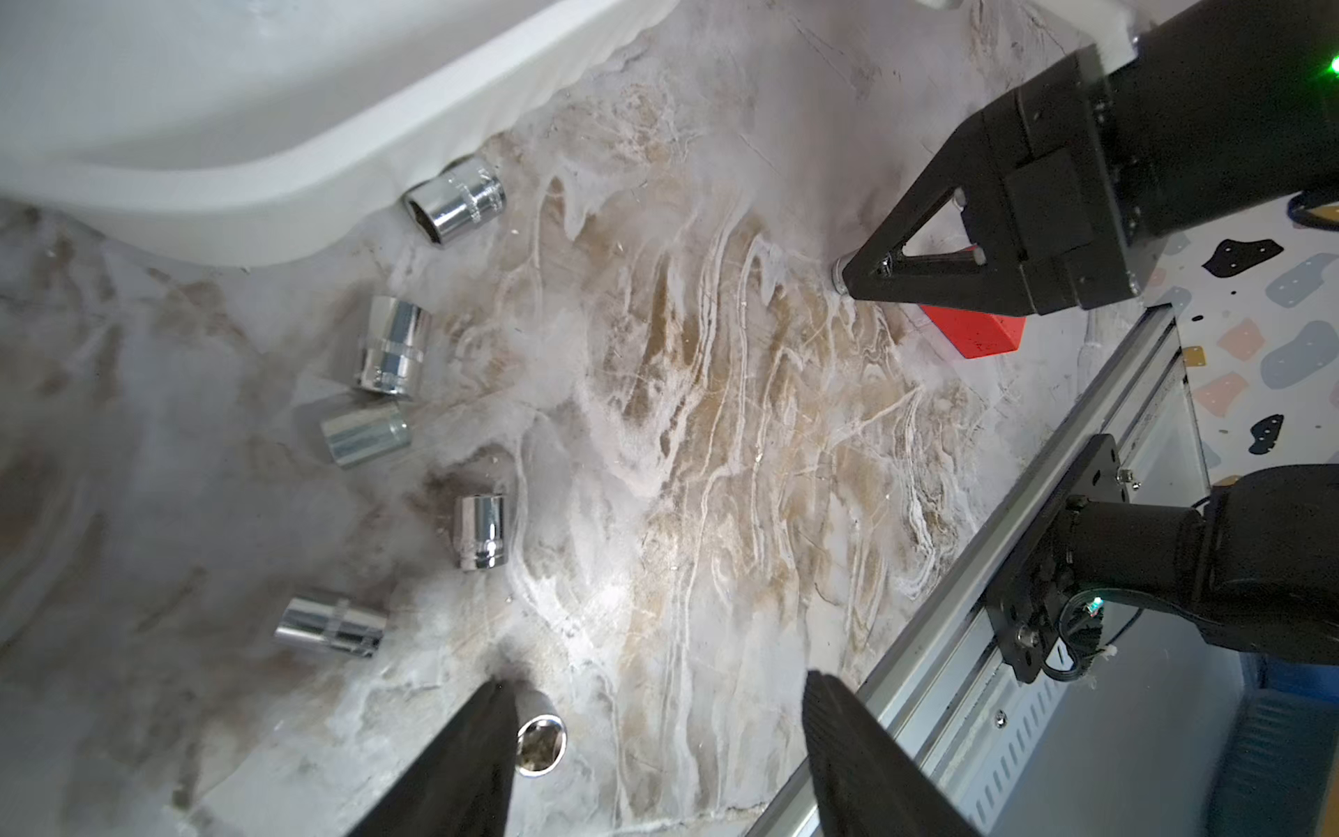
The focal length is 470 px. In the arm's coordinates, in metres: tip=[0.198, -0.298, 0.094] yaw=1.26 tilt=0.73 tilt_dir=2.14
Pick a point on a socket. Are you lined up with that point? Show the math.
Socket: at (540, 734)
Going straight down, the gripper lands at: (547, 605)
Gap right in the image ~ -0.009 m
Gap up in the image ~ -0.028 m
Image right, in the arm's axes = (cos(yaw), sin(yaw)) = (cos(1.26), sin(1.26)) = (0.306, 0.952)
Image up, in the arm's axes = (-sin(yaw), cos(yaw)) = (-0.952, 0.306)
Move = gap right * image right + gap up * image up = -0.009 * (0.306, 0.952) + (-0.028) * (-0.952, 0.306) = (0.024, -0.017) m
Target = tip + move = (0.198, -0.298) + (0.024, -0.017) = (0.222, -0.315) m
Distance to move = sqrt(0.024**2 + (-0.017)**2) = 0.029 m
Lined up (within 0.02 m)? 0.029 >= 0.02, so no
